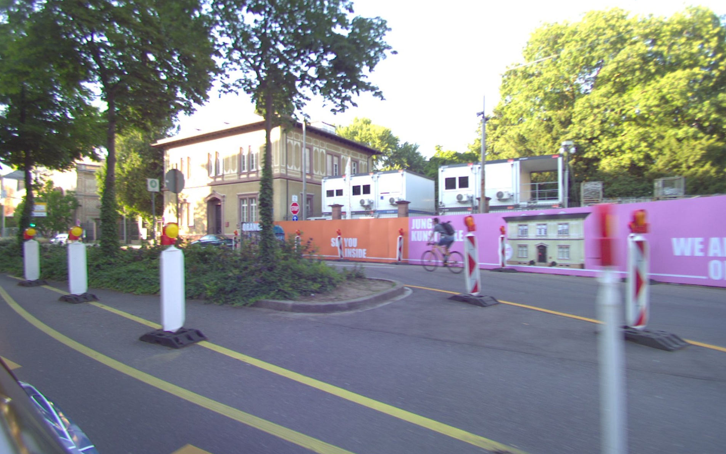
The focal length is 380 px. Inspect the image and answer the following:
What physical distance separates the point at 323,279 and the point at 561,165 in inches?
769

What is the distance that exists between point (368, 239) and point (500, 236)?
20.8ft

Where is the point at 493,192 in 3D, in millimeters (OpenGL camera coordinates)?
(8181, 2122, -23953)

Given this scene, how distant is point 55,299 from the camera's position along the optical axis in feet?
26.8

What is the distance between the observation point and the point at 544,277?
10737mm

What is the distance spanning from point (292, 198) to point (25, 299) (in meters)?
24.2

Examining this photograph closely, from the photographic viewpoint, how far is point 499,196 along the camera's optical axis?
23559 mm

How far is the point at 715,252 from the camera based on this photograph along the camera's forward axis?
845cm

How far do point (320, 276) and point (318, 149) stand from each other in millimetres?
29274

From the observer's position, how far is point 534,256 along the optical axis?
12.3m

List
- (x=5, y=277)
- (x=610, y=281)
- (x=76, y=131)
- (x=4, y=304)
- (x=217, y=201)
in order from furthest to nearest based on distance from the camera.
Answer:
1. (x=217, y=201)
2. (x=76, y=131)
3. (x=5, y=277)
4. (x=610, y=281)
5. (x=4, y=304)

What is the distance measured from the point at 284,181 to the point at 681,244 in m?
26.4

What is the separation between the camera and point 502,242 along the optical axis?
12951 mm

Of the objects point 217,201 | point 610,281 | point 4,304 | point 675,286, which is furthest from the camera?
point 217,201

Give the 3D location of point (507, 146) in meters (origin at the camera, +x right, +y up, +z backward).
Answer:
(13.29, 7.25, -35.21)

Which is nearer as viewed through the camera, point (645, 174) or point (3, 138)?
point (3, 138)

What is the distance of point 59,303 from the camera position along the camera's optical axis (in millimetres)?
7620

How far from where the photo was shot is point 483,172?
80.1ft

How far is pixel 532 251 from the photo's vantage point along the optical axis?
1237cm

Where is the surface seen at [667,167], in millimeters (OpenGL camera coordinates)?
(22326, 4273, -28219)

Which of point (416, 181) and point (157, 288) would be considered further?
point (416, 181)

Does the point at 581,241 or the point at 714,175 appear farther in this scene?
the point at 714,175

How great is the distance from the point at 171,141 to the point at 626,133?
4359 cm
